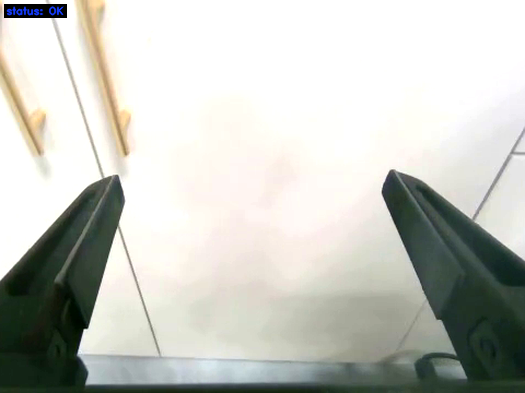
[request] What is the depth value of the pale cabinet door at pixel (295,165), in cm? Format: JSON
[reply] {"answer_cm": 34}
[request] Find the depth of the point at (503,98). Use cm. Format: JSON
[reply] {"answer_cm": 31}
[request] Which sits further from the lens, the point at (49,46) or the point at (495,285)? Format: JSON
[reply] {"answer": "point at (49,46)"}
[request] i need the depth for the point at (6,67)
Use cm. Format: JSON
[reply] {"answer_cm": 25}
